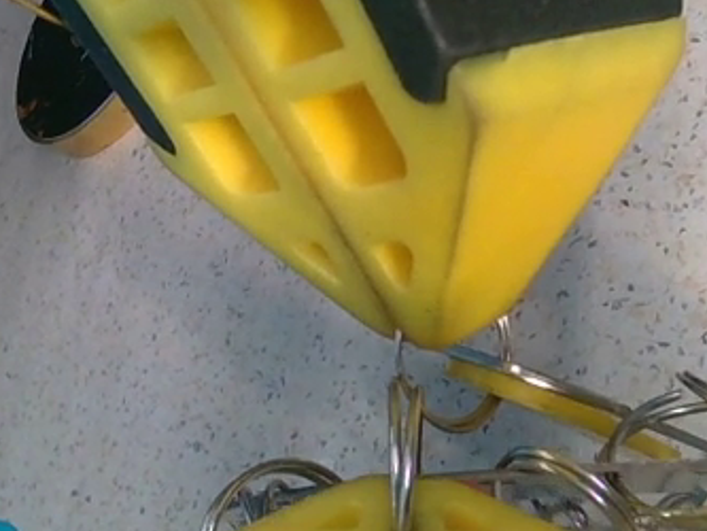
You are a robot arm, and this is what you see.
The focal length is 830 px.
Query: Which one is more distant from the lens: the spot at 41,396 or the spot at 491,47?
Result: The spot at 41,396 is farther.
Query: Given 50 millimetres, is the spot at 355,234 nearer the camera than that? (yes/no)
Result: No.
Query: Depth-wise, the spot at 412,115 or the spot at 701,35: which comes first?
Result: That's the spot at 412,115.
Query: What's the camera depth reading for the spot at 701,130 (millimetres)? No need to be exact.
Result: That's 230 millimetres.
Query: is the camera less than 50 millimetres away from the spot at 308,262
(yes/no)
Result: No.
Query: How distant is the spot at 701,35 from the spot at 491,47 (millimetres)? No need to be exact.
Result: I'd say 205 millimetres.
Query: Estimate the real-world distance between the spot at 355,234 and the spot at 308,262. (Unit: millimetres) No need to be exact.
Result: Approximately 11 millimetres.
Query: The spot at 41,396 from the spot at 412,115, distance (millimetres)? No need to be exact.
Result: Just about 403 millimetres.
